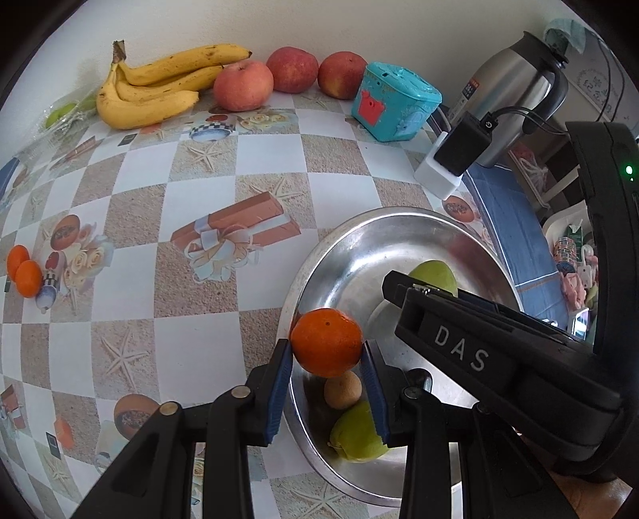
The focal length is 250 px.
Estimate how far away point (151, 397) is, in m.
0.124
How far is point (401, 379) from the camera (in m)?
0.084
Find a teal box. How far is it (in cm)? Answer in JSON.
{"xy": [393, 103], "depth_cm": 20.1}
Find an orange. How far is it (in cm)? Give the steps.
Pixel: (327, 339)
Edge pixels: (295, 324), (357, 361)
Size in the image = sqrt((357 - 295)^2 + (361 - 324)^2) = 72 px
Physical size: about 3.4 cm
Distance from the camera = focal length * physical size / size in the image = 250 * 3.4 / 72 = 11.8 cm
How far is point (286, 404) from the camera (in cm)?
11.9
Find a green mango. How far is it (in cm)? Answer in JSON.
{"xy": [356, 440], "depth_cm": 11.6}
